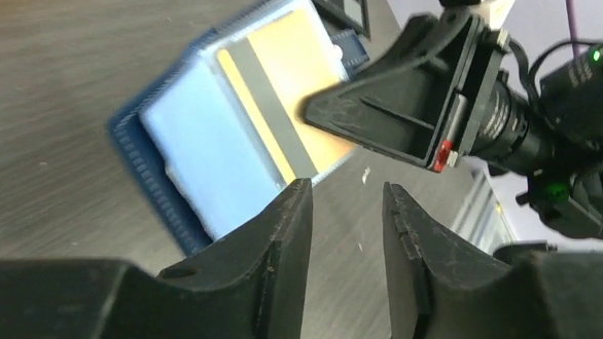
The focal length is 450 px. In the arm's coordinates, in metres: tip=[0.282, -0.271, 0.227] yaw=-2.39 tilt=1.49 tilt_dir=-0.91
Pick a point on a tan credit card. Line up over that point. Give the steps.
Tan credit card: pixel (278, 66)
Spot straight below the gripper: (86, 291)
Error right in the picture ≈ 0.006 m
Error up in the picture ≈ 0.090 m
Picture right, in the arm's axes = (cos(yaw), sin(yaw)) = (cos(-2.39), sin(-2.39)) = (-0.731, -0.683)
Picture up, in the arm's axes = (-sin(yaw), cos(yaw)) = (0.683, -0.731)
Move = error right * picture right + error up * picture up = 0.006 * (-0.731, -0.683) + 0.090 * (0.683, -0.731) = (0.057, -0.070) m
Goal = tip + move = (0.282, -0.271) + (0.057, -0.070) = (0.339, -0.341) m
Length of the move = sqrt(0.057^2 + (-0.070)^2) = 0.090 m
Lined up to begin with (within 0.02 m)? 0.090 >= 0.02, so no
